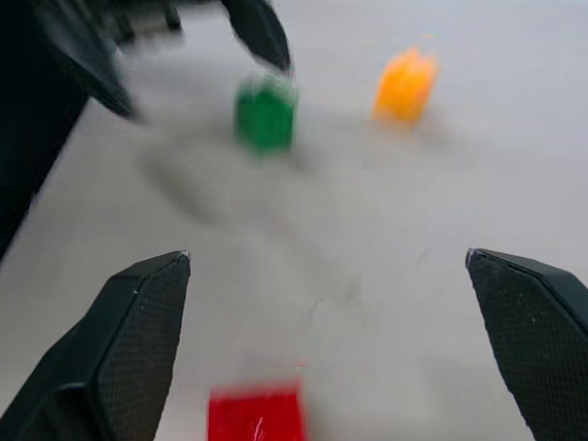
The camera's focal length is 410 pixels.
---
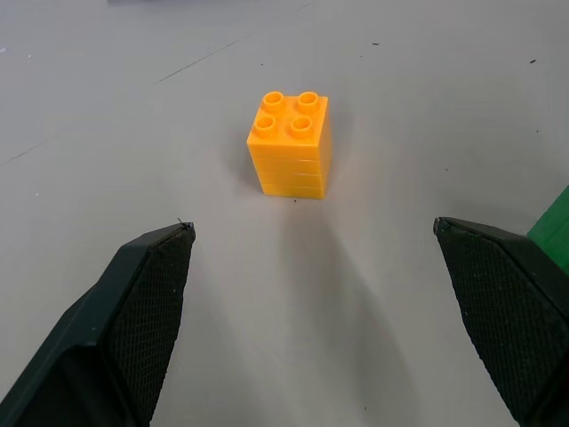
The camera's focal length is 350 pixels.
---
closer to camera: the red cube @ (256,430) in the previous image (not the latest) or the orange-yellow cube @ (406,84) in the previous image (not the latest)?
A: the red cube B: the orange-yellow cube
A: the red cube
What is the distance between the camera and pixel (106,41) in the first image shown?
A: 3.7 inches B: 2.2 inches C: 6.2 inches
C: 6.2 inches
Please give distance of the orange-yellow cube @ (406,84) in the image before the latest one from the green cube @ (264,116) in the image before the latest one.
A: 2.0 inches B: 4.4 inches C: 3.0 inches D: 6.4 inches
B: 4.4 inches
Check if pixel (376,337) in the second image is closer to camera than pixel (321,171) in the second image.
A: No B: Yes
B: Yes
